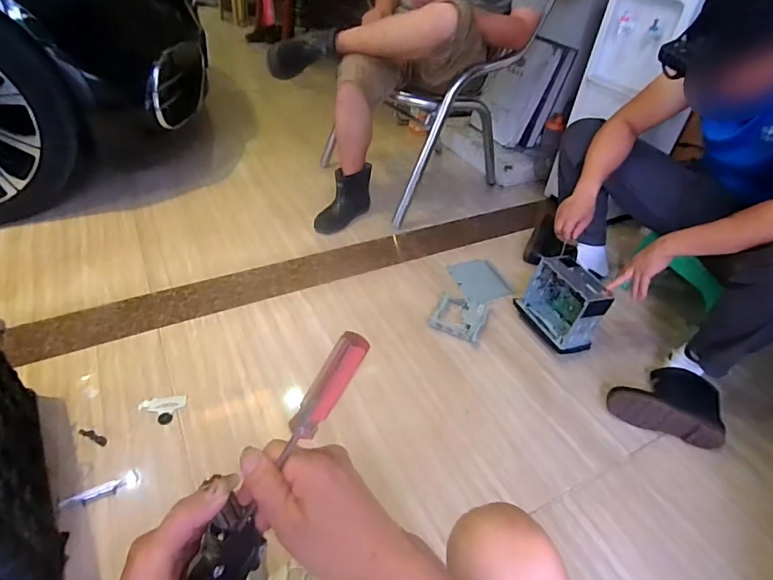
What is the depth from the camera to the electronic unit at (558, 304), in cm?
120.9
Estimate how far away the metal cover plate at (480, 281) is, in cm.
140.8
